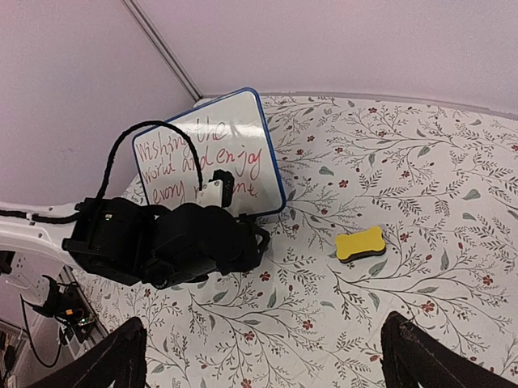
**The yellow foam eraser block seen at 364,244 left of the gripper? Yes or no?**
no

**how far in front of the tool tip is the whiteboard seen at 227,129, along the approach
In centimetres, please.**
39.0

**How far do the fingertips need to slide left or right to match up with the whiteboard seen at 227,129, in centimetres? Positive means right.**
-5.4

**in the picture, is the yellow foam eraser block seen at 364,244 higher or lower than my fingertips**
higher

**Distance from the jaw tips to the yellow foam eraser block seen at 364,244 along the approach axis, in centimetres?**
22.9

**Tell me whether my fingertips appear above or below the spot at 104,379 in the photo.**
above

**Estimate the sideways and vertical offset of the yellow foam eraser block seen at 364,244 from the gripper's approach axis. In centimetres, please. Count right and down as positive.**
[14.2, 12.8]

